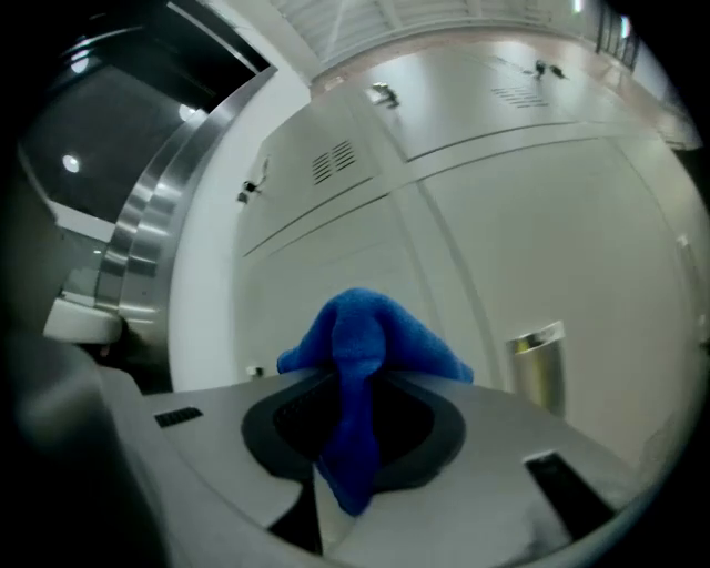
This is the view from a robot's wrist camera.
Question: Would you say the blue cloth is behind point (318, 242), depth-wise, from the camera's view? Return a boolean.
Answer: false

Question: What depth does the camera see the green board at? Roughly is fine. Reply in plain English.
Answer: I don't see any green board in this image.

